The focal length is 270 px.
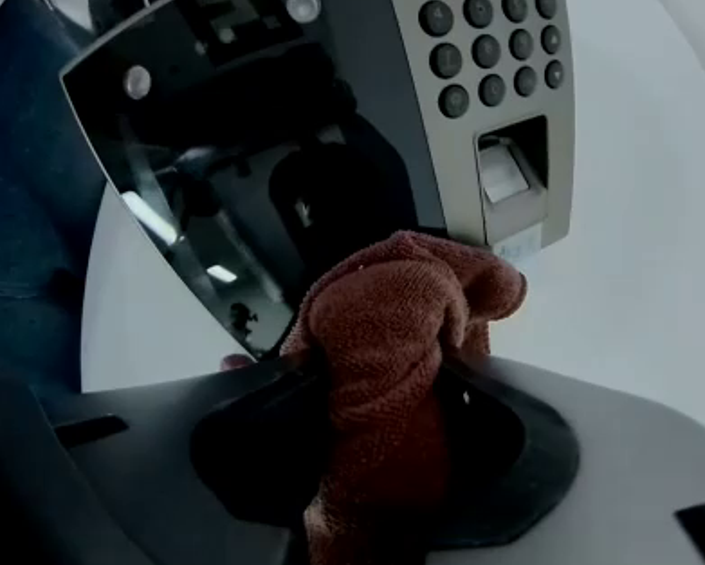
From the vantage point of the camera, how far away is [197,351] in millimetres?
168

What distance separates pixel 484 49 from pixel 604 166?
0.490 ft

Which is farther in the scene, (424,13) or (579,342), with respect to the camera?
(579,342)

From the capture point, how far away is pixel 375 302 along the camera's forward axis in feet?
0.313

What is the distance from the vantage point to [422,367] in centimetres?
9.0

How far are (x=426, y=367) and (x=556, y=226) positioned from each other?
79 mm

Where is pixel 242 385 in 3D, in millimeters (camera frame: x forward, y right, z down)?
(77, -31, 30)

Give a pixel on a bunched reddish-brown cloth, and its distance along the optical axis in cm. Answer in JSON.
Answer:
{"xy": [402, 316], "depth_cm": 9.3}

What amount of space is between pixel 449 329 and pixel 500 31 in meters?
0.102

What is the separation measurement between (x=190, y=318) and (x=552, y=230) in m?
0.195

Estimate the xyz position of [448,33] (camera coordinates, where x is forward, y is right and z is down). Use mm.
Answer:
(51, 25, -66)

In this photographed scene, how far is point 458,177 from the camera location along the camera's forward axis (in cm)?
7.9

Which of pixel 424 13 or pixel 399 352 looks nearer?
pixel 424 13

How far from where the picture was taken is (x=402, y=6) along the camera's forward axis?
0.152ft

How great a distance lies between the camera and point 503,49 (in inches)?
2.09

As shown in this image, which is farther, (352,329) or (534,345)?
(534,345)

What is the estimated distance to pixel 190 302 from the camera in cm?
15.3

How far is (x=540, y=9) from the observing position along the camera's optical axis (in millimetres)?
44
